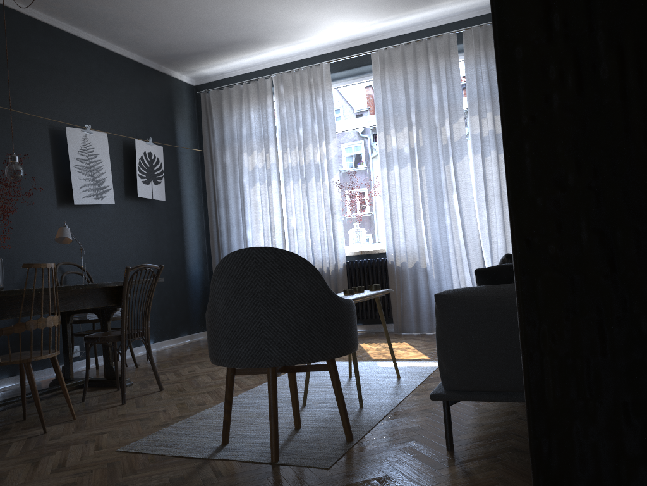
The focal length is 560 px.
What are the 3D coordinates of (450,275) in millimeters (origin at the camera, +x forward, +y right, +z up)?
(5174, 1170, -218)

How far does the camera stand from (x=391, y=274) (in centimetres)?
547

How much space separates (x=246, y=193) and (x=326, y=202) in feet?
3.34

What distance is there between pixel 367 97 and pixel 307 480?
4758mm

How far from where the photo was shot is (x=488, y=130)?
506 centimetres

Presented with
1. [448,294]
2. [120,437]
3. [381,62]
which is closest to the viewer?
[448,294]

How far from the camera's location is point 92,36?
16.9 ft

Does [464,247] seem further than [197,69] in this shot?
No

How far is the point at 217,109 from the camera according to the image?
246 inches

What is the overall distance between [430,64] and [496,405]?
3649 millimetres

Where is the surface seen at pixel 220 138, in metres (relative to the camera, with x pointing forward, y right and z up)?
(6.24, -1.15, 1.26)

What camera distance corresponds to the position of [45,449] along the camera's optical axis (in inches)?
98.7

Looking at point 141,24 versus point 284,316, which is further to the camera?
point 141,24

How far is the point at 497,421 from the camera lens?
239 cm

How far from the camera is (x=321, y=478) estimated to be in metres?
1.91

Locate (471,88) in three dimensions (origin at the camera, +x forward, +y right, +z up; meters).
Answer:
(5.15, 1.35, 1.50)

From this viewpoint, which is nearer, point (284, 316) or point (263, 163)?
point (284, 316)

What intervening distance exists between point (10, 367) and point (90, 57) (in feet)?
9.28

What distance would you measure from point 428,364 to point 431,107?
261 centimetres

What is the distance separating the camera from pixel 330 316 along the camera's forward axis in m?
2.18

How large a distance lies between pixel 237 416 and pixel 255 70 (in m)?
4.49

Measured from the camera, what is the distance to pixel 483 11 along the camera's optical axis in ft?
17.2

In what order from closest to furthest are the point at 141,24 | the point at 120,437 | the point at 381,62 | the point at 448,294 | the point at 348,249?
1. the point at 448,294
2. the point at 120,437
3. the point at 141,24
4. the point at 381,62
5. the point at 348,249
